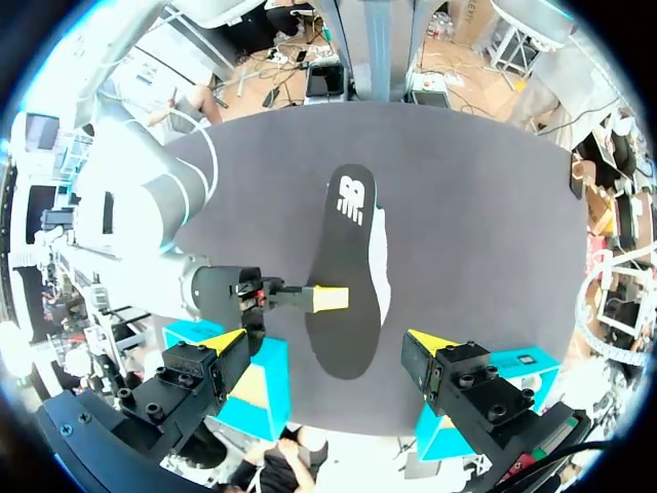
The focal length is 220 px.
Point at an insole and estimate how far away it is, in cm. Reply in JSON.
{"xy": [345, 276], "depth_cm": 23.9}
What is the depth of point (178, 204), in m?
0.264
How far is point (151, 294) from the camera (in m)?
0.229
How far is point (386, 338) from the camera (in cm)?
48.5
